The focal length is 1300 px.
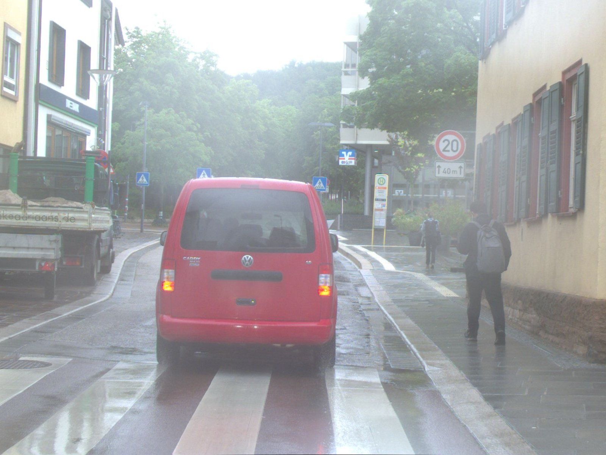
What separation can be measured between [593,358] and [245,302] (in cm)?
388

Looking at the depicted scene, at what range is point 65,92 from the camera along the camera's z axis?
3909cm

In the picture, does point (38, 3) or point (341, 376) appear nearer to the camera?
point (341, 376)

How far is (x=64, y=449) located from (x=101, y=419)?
1.22m

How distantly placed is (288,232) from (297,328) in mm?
847

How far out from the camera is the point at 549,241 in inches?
648

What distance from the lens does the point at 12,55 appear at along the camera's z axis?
113ft

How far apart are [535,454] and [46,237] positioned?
12226 mm

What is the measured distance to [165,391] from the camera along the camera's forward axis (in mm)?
11172

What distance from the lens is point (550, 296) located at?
52.0 feet

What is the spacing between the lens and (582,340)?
544 inches

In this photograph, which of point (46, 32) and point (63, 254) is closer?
point (63, 254)

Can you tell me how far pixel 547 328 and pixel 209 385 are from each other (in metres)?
5.99

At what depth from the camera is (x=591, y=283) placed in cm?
1365

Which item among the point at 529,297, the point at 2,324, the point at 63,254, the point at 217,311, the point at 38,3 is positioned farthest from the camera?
the point at 38,3

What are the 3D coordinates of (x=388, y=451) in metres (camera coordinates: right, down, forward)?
(0.55, 1.43, 8.33)

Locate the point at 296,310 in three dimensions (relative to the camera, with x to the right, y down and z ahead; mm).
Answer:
(-54, 740, 11648)

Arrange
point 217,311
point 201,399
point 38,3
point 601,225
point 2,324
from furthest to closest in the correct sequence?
point 38,3
point 2,324
point 601,225
point 217,311
point 201,399

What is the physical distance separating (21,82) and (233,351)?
25717 millimetres

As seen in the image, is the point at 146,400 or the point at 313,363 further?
the point at 313,363

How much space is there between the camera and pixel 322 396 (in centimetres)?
1151

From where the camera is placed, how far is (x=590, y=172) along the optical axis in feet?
44.6

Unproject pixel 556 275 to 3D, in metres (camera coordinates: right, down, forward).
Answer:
(3.09, 0.58, 15.77)
